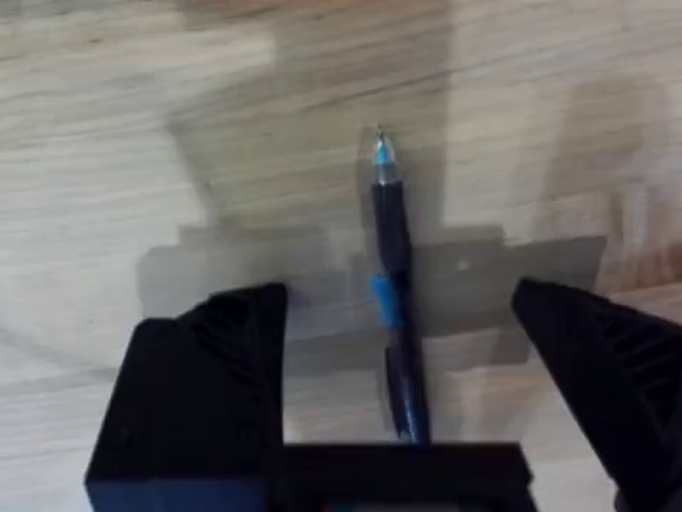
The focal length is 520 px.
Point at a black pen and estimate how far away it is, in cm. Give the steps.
Position in the image: (393, 238)
Opposite edges: (375, 289), (411, 285)
Apparent size = √((411 - 375)² + (289 - 285)²) = 36 px
Real size ≈ 1.4 cm
Distance = focal length · real size / apparent size = 520 · 1.4 / 36 = 20.2 cm
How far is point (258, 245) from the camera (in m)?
0.196
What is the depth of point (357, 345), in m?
0.219
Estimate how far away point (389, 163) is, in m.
0.186
